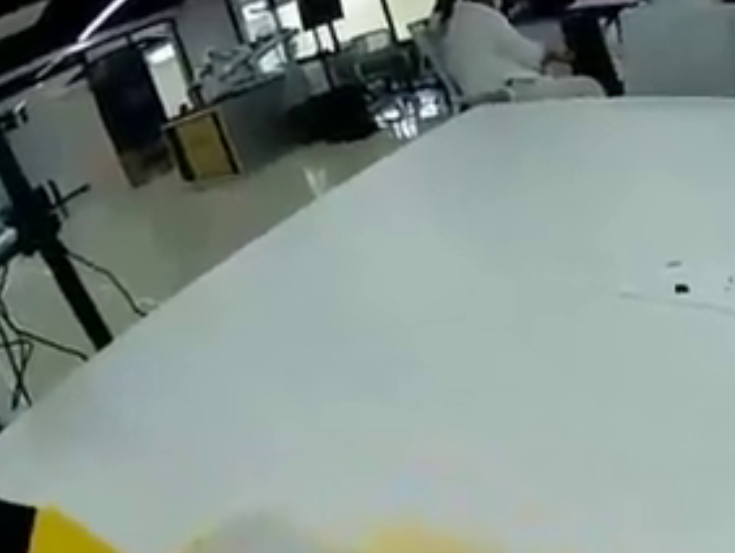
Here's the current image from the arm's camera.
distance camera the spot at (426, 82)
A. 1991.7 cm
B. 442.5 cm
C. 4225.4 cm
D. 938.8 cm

B. 442.5 cm

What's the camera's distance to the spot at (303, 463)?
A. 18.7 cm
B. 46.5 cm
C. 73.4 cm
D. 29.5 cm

D. 29.5 cm

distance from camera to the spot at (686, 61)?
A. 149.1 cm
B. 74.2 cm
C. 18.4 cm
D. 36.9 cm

B. 74.2 cm

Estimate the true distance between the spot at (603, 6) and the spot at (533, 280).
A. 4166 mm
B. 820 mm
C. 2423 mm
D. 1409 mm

C. 2423 mm

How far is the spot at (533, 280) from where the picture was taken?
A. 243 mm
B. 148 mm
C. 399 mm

C. 399 mm

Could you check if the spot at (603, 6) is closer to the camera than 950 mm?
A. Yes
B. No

B. No

